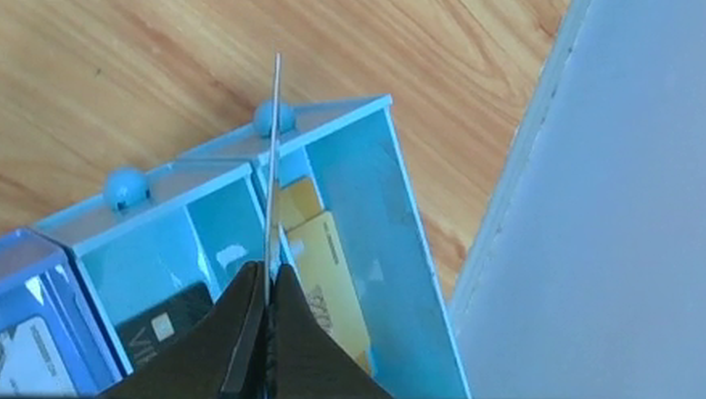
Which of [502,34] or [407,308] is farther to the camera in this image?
[502,34]

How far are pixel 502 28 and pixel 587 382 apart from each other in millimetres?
224

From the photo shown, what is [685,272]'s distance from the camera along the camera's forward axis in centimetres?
40.0

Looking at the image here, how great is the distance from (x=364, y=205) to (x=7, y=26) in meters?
0.184

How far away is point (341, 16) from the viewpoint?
0.380 meters

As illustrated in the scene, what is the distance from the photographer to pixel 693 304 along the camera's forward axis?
0.389m

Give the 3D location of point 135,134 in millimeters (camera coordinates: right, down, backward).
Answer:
(-102, -31, -316)

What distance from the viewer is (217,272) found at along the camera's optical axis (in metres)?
0.339

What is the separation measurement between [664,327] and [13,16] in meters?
0.365

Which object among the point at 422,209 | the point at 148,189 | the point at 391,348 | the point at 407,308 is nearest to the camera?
the point at 148,189

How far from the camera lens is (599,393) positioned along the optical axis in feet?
1.326

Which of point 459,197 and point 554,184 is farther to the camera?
point 554,184

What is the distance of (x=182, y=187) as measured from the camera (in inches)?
10.45

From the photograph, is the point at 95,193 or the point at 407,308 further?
the point at 407,308

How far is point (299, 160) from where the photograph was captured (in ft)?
1.199

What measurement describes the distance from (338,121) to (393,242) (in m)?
0.083

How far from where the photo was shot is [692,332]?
38.4cm

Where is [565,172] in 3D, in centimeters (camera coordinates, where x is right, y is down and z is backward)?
(14.4, -1.9, -48.7)

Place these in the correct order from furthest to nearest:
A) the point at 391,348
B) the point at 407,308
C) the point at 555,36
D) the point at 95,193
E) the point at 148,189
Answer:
1. the point at 555,36
2. the point at 391,348
3. the point at 407,308
4. the point at 95,193
5. the point at 148,189

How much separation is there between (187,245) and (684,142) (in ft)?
1.002

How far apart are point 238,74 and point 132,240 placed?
98mm

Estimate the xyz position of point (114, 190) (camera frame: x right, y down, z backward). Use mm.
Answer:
(-96, -4, -270)

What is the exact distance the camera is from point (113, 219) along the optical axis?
25.3 cm
